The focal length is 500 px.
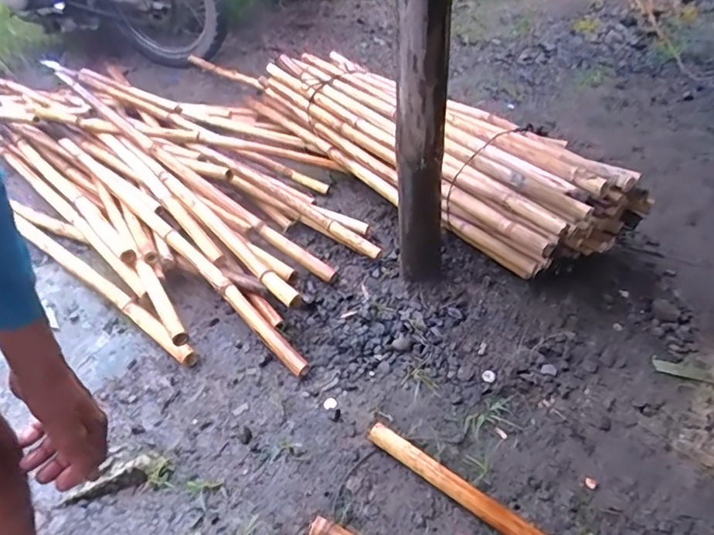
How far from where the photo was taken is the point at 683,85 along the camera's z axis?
1.881 meters

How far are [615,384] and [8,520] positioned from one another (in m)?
0.936

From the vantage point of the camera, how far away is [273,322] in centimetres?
106.4

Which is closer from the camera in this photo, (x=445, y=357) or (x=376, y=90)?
(x=445, y=357)

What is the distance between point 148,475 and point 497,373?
63.8 cm

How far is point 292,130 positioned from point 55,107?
29.02 inches

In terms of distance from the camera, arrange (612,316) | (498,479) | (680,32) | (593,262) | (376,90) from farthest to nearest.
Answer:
(680,32), (376,90), (593,262), (612,316), (498,479)

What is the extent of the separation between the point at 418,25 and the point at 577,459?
2.435 ft

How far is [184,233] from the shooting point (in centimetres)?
121.1

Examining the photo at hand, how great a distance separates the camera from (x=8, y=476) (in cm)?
52.5

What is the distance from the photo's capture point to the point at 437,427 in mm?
882

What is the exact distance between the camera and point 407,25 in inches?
31.33

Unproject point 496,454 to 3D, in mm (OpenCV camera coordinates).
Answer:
(231, 311, 836)

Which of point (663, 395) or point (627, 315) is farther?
point (627, 315)

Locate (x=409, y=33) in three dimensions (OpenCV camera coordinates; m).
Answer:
(0.085, -0.374, 0.807)

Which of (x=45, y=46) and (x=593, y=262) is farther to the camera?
(x=45, y=46)

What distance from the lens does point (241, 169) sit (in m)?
1.375

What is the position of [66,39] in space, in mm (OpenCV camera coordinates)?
(-1302, -1019, 2256)

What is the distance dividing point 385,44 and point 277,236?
1528 millimetres

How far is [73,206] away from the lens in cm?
131.9

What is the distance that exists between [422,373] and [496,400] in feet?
0.471

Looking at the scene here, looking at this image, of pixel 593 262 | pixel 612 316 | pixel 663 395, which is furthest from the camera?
pixel 593 262

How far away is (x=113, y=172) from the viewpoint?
136.8 cm
